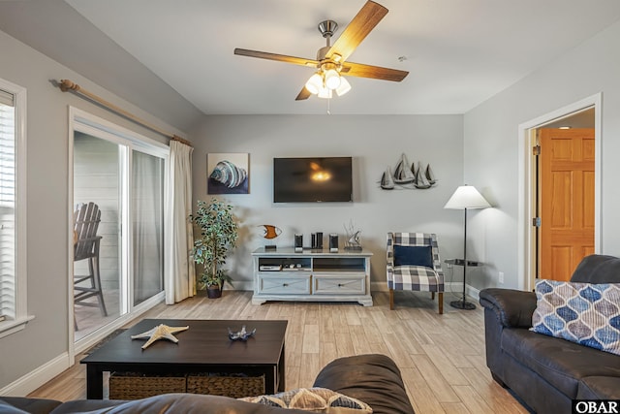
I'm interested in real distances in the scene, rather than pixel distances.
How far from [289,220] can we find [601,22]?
367 centimetres

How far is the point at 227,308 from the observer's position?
12.2 ft

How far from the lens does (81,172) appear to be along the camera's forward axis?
2717 mm

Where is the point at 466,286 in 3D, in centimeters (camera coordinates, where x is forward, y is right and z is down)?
(437, 222, 113)

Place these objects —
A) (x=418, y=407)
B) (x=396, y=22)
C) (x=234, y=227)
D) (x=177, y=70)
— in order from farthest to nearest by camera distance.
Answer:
(x=234, y=227)
(x=177, y=70)
(x=396, y=22)
(x=418, y=407)

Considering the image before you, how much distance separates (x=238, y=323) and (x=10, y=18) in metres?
2.28

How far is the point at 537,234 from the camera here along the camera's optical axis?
3.18 m

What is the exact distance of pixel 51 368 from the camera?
2.18m

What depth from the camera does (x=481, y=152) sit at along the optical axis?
4.04 meters

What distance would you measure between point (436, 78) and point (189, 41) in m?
2.42

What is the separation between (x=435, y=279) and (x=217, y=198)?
10.3ft

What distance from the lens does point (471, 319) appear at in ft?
11.0

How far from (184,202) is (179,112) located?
1165mm

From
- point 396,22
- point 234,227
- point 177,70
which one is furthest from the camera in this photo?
point 234,227

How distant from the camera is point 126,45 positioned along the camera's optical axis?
8.25 feet

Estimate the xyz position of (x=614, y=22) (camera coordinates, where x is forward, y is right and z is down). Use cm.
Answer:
(222, 220, -133)

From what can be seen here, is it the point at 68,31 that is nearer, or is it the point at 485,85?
the point at 68,31

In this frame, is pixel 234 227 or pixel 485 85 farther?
pixel 234 227

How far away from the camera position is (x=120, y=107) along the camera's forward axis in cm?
296

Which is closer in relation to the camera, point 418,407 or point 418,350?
point 418,407

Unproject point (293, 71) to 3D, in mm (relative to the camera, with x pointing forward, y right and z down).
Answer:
(3021, -166, -1331)

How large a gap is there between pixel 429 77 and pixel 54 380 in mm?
4108

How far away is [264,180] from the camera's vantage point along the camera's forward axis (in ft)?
14.9
